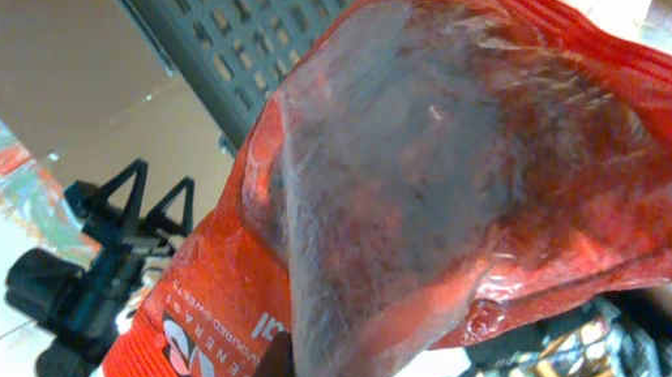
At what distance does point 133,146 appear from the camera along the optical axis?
102.2cm

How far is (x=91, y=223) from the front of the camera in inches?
16.69

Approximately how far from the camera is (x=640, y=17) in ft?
0.742

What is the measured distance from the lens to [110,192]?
0.439 metres

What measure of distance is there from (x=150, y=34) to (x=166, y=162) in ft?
2.350

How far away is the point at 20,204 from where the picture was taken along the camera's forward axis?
199.9cm

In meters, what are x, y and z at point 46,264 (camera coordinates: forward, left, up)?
(0.468, 0.336, -0.088)

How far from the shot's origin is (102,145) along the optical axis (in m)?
0.988

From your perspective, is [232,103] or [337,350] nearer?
[337,350]

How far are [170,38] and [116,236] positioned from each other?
20.5 cm

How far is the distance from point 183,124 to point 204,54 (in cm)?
68.9

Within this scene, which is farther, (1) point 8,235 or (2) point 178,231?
(1) point 8,235

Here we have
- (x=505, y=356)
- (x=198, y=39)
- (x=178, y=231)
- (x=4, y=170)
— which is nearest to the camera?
(x=198, y=39)

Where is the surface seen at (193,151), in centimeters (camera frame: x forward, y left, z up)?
(107.4, 36.7, 9.4)

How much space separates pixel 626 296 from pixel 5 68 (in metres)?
1.104

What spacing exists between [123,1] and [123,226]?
216 millimetres

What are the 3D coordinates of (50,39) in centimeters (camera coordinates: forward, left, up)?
(85.6, 59.8, 31.2)

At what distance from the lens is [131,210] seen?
16.97 inches

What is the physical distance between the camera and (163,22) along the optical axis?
0.393 metres

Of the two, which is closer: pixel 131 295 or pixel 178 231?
pixel 131 295

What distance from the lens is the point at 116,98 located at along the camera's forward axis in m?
0.968

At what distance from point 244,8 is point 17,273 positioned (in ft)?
1.257

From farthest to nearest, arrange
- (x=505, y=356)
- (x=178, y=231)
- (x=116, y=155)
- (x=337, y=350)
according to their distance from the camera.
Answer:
(x=116, y=155)
(x=178, y=231)
(x=505, y=356)
(x=337, y=350)
